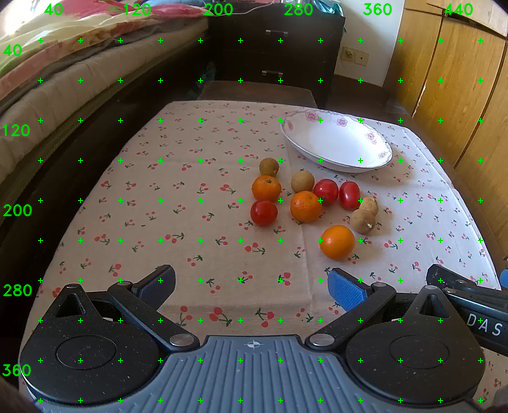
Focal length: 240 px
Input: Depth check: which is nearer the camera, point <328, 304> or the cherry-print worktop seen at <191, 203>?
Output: Point <328, 304>.
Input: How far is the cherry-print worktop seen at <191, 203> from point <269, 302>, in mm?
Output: 139 mm.
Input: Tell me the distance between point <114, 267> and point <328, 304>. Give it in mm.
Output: 201 mm.
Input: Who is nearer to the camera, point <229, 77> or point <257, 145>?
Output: Point <257, 145>.
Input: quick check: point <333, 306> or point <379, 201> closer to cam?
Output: Point <333, 306>.
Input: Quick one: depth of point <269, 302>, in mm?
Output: 192 mm.
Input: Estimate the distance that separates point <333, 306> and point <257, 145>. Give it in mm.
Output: 257 mm.
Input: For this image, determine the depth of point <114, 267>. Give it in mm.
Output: 195 mm.
